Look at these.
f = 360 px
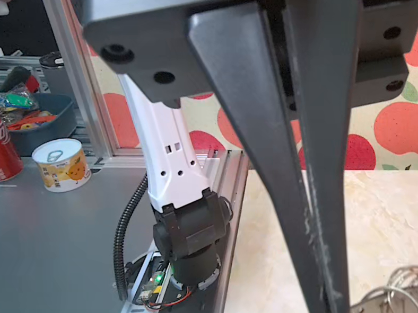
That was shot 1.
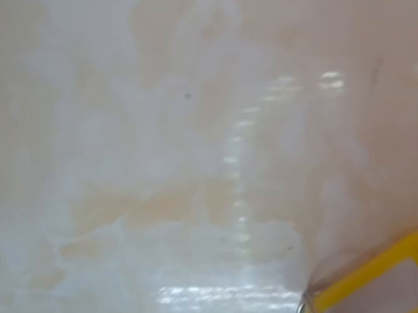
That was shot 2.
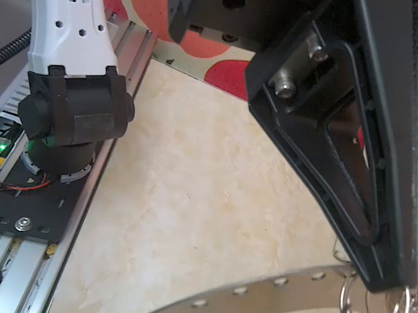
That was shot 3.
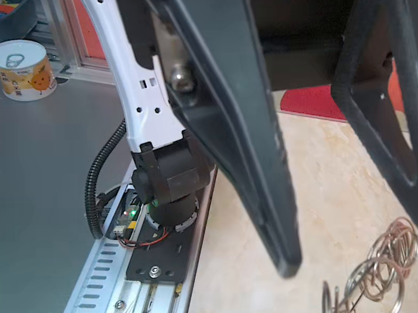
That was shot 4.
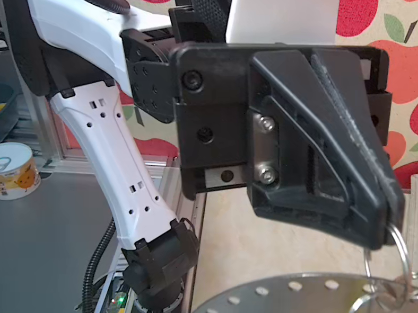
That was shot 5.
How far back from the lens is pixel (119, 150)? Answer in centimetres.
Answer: 49.5 centimeters
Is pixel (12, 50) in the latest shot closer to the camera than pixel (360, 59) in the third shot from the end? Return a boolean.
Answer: False
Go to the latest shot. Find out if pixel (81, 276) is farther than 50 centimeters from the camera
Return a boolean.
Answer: True
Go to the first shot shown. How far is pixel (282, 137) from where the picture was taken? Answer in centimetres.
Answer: 8.8 centimeters
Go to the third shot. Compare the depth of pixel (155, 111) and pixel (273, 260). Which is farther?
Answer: Pixel (155, 111)
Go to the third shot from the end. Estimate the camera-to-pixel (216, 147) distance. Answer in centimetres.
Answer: 62.9 centimeters
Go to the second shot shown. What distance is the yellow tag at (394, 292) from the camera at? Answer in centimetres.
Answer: 8.8 centimeters
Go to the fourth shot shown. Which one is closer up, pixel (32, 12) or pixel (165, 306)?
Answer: Pixel (165, 306)
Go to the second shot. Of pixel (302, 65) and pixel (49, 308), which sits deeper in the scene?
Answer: Pixel (49, 308)
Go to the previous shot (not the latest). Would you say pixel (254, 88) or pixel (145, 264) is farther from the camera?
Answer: Pixel (145, 264)
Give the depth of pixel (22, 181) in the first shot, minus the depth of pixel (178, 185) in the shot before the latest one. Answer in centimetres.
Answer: 36.4 centimeters
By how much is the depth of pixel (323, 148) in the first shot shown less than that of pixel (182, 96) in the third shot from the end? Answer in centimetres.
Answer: 58.4 centimeters
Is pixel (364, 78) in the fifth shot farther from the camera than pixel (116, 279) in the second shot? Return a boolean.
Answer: True
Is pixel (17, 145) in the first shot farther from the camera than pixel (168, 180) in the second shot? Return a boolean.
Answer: True
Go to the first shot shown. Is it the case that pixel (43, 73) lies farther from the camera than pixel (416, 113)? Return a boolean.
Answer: True
